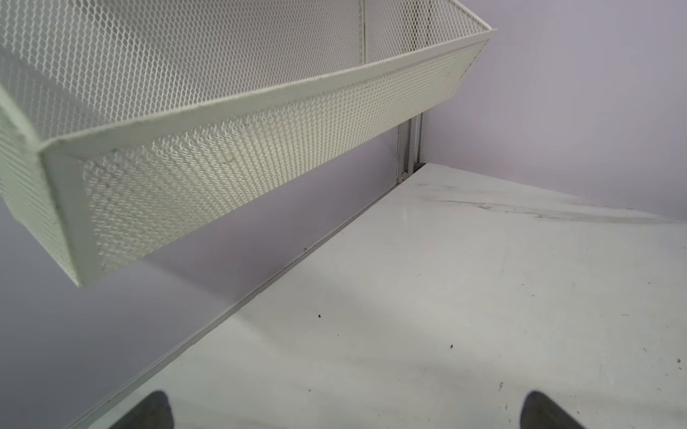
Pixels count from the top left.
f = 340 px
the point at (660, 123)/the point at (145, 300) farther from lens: The point at (660, 123)
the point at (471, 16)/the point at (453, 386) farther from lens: The point at (471, 16)
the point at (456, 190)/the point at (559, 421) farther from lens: The point at (456, 190)
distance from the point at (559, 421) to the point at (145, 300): 29.0 cm
